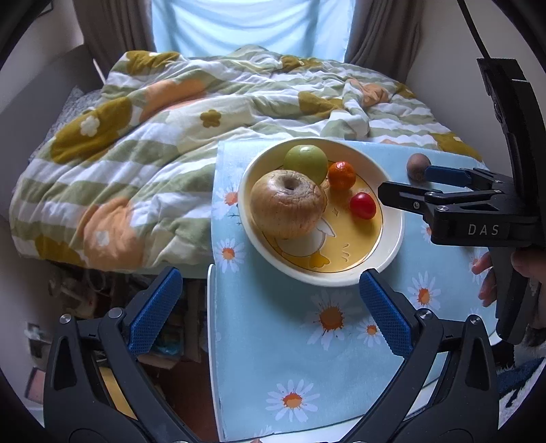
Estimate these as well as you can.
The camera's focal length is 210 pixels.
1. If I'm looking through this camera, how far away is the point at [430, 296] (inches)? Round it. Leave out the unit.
8
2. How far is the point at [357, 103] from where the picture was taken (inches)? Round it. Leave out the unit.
25
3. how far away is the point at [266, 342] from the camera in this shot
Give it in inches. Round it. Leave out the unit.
7
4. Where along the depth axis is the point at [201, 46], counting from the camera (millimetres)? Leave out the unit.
1037
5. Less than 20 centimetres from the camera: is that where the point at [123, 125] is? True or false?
False.
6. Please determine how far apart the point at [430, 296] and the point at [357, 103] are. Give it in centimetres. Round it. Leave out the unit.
66
